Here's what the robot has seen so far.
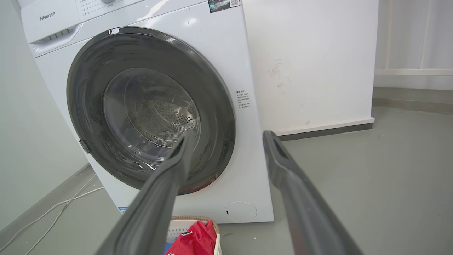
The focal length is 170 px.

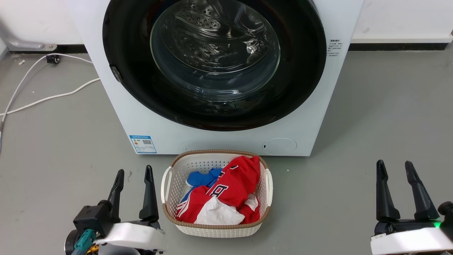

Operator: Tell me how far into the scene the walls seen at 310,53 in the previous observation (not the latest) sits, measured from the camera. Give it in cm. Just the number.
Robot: 91.8
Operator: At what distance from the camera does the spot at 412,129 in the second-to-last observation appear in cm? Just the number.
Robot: 94.3
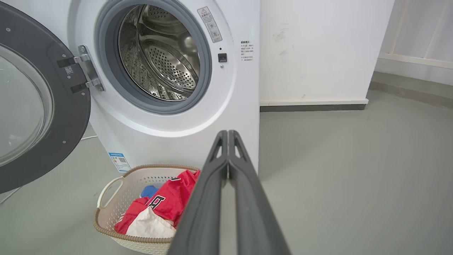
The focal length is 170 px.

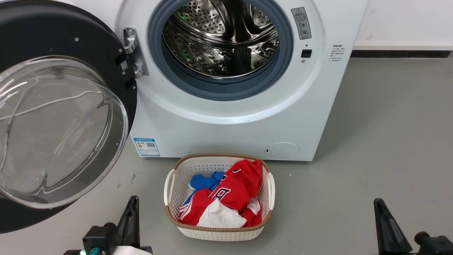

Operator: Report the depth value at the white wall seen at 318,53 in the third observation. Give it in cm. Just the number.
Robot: 94.1
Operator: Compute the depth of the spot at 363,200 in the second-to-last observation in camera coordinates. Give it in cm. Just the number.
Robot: 58.8
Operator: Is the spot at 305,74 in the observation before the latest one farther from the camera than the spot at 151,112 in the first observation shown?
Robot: Yes
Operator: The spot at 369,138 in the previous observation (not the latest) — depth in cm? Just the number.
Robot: 85.1
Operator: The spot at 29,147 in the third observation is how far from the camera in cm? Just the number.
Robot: 44.1
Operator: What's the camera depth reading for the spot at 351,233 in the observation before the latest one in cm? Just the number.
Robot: 50.8
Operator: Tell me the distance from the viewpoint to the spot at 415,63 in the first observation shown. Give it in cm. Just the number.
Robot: 112.7
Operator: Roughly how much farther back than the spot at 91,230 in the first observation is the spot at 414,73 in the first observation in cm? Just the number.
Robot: 33.1
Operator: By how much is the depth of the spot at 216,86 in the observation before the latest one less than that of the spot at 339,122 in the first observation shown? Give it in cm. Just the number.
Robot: 55.0
